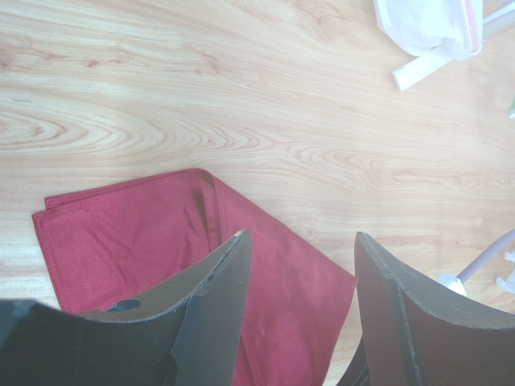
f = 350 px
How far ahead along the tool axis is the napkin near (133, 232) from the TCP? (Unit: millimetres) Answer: 103mm.
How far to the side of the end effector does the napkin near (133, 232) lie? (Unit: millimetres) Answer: Left by 163mm.
